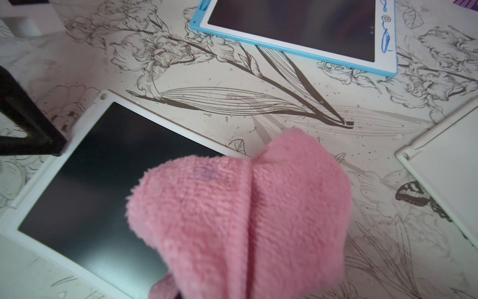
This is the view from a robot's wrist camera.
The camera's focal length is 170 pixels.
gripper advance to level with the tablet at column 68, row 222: 4.9 cm
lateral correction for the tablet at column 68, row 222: Left
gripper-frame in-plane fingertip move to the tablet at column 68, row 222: 15.9 cm left / 4.3 cm down
